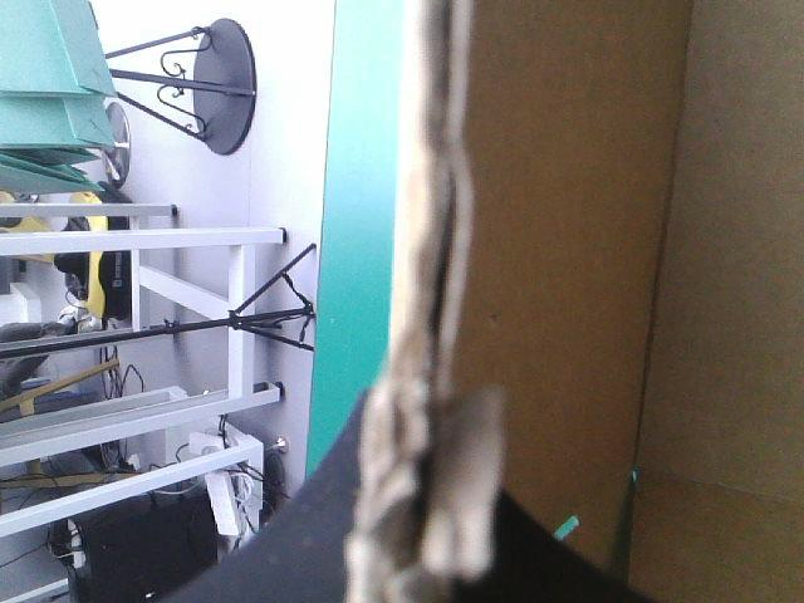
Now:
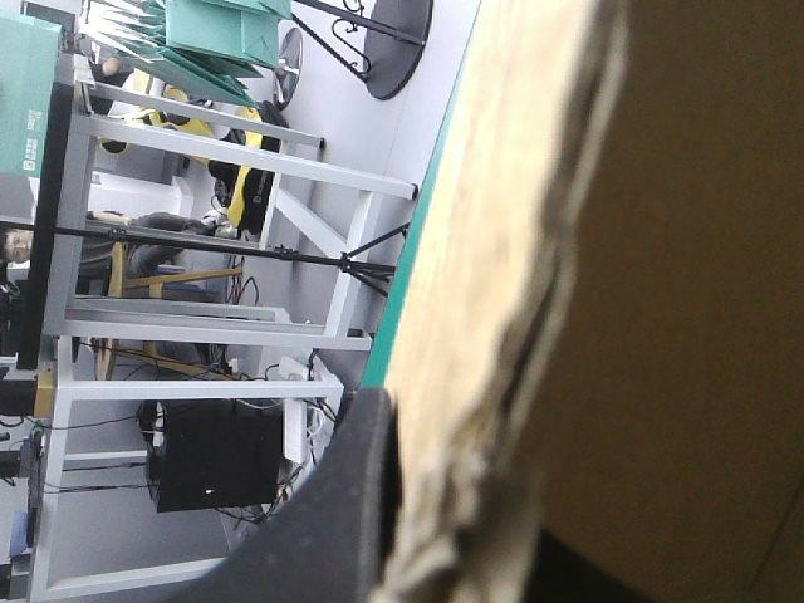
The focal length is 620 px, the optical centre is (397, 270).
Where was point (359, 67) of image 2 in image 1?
[195, 128]
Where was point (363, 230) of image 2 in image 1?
[243, 284]
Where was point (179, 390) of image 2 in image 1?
[89, 499]
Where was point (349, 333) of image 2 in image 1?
[255, 389]
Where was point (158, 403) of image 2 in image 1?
[69, 521]
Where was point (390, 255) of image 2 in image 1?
[277, 301]
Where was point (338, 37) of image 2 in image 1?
[166, 103]
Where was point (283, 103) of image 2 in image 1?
[119, 180]
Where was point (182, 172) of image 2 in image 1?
[20, 277]
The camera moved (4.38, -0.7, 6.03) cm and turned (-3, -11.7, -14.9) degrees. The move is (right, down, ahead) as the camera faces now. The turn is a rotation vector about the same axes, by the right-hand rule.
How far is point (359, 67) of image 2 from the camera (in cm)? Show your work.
Same point in image 1: (195, 128)
Lens distortion: small
Corrected for the turn = (195, 128) rotated by (3, 11.7, 14.9) degrees = (370, 69)
Parallax in x = 370 - 359 = 11 px
Pixels from centre = 370 - 397 = -27 px
Depth = (focal length · move right - pixels from centre · move ahead) / parallax = (620 · 4.38 - (-27) · 6.03) / 11 = (2715.6 - (-162.81)) / 11 = 2878.41 / 11 = 261.7 cm
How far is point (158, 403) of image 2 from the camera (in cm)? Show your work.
Same point in image 1: (69, 521)
Lens distortion: small
Corrected for the turn = (69, 521) rotated by (3, 11.7, 14.9) degrees = (177, 397)
Parallax in x = 177 - 158 = 19 px
Pixels from centre = 177 - 397 = -220 px
Depth = (focal length · move right - pixels from centre · move ahead) / parallax = (620 · 4.38 - (-220) · 6.03) / 19 = (2715.6 - (-1326.6)) / 19 = 4042.2 / 19 = 212.7 cm
